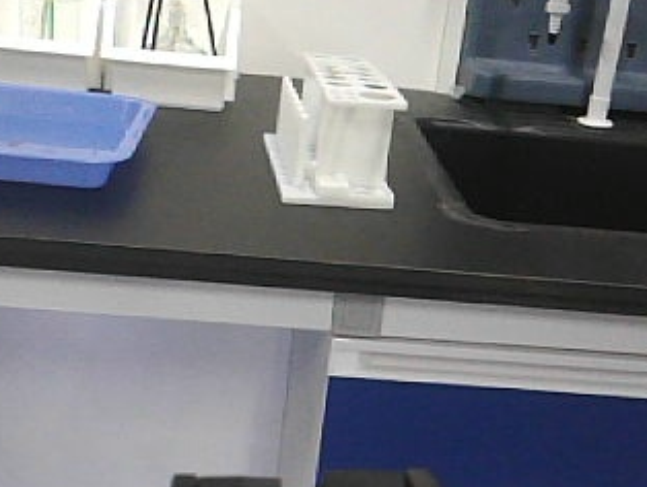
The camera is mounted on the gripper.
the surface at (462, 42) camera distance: 56.8 in.
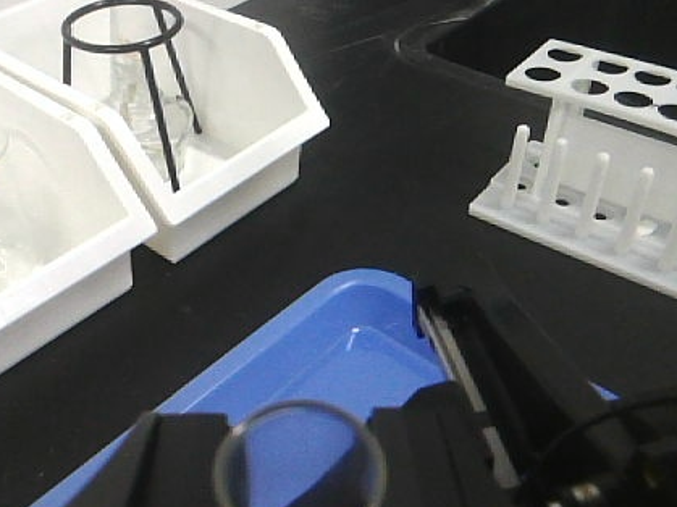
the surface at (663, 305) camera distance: 20.5 in.
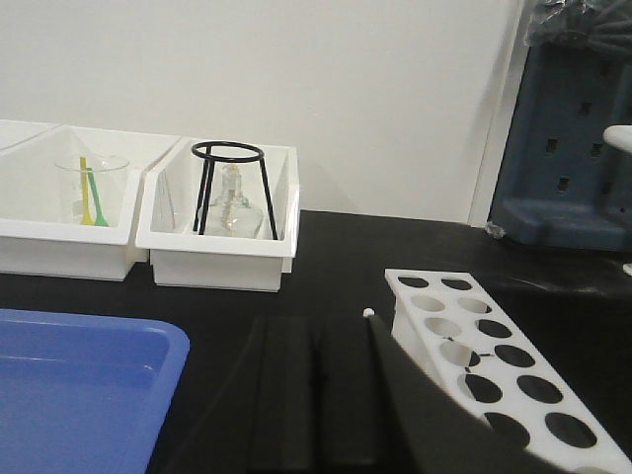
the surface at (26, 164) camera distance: 21.5 in.
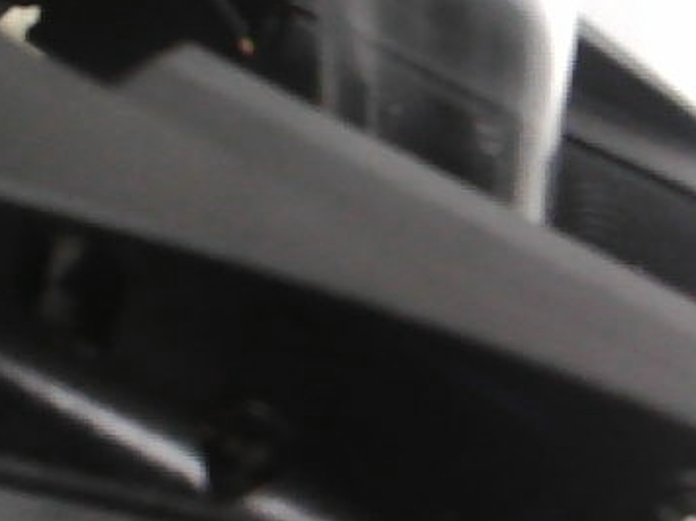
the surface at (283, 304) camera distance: 2.1 in.
